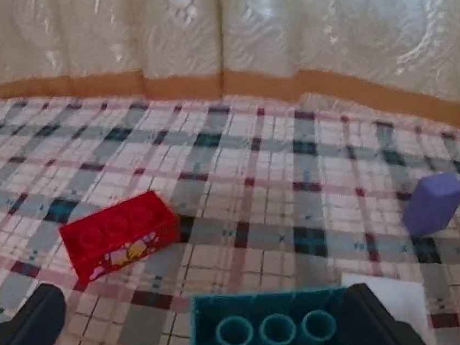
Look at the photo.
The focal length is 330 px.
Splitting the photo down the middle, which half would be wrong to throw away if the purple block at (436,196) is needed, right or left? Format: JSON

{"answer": "right"}

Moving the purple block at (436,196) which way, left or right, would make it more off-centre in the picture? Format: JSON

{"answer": "right"}

